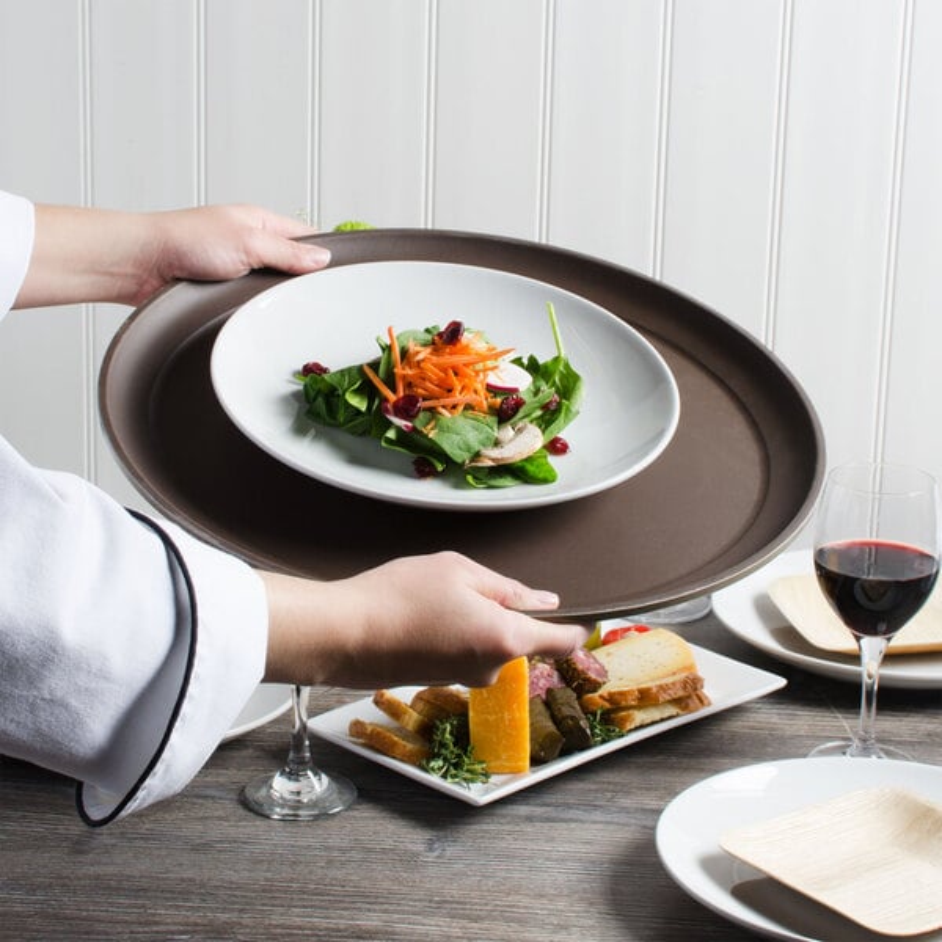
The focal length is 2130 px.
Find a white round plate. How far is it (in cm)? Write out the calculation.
Location: (421, 303)
Opposite edges: (214, 354), (679, 401)
Apparent size = √((679 − 214)² + (401 − 354)²) = 467 px
Actual size ≈ 38.3 cm
Distance from the camera = focal length × actual size ÷ apparent size = 2130 × 38.3 ÷ 467 = 174.7 cm
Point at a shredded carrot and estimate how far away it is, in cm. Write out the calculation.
Location: (443, 372)
Opposite edges: (363, 371), (511, 352)
Apparent size = √((511 − 363)² + (371 − 352)²) = 149 px
Actual size ≈ 11.8 cm
Distance from the camera = focal length × actual size ÷ apparent size = 2130 × 11.8 ÷ 149 = 168.7 cm
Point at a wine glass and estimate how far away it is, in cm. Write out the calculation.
Location: (875, 569)
Opposite edges: (862, 754), (881, 465)
Apparent size = √((881 − 862)² + (754 − 465)²) = 290 px
Actual size ≈ 24.0 cm
Distance from the camera = focal length × actual size ÷ apparent size = 2130 × 24.0 ÷ 290 = 176.3 cm
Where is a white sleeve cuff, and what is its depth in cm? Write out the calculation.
Location: (190, 679)
Opposite edges: (121, 817), (237, 562)
Apparent size = √((237 − 121)² + (817 − 562)²) = 280 px
Actual size ≈ 18.1 cm
Distance from the camera = focal length × actual size ÷ apparent size = 2130 × 18.1 ÷ 280 = 137.7 cm
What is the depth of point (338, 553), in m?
1.535
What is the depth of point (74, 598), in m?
1.333
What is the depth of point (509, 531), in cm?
158.2
